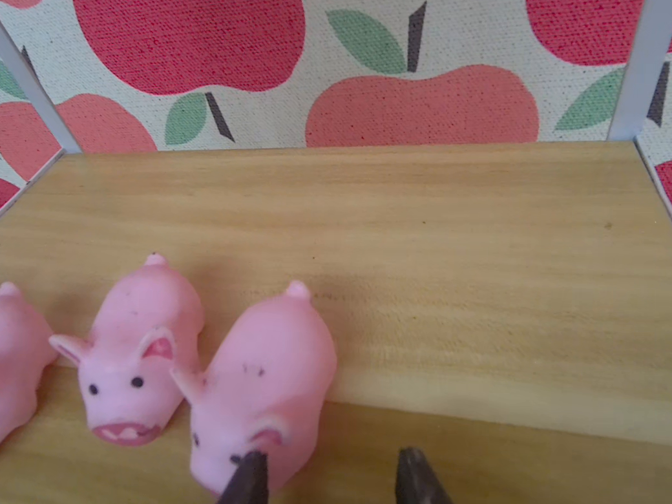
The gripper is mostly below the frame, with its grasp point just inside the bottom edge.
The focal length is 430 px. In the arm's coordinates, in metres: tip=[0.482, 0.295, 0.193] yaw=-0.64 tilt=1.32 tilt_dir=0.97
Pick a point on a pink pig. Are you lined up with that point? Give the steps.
Pink pig: at (256, 399)
Going straight down, the gripper lands at: (336, 500)
Gap right in the image ≈ -0.013 m
Gap up in the image ≈ 0.011 m
Image right, in the arm's axes = (cos(yaw), sin(yaw)) = (cos(-0.64), sin(-0.64)) = (0.802, -0.597)
Image up, in the arm's axes = (-sin(yaw), cos(yaw)) = (0.597, 0.802)
Move = gap right · image right + gap up · image up = -0.013 · (0.802, -0.597) + 0.011 · (0.597, 0.802) = (-0.004, 0.017) m
Target = tip + move = (0.482, 0.295) + (-0.004, 0.017) = (0.478, 0.312) m
Length of the move = √((-0.004)² + 0.017²) = 0.017 m
Lined up (within 0.02 m)? 0.017 < 0.02, so yes
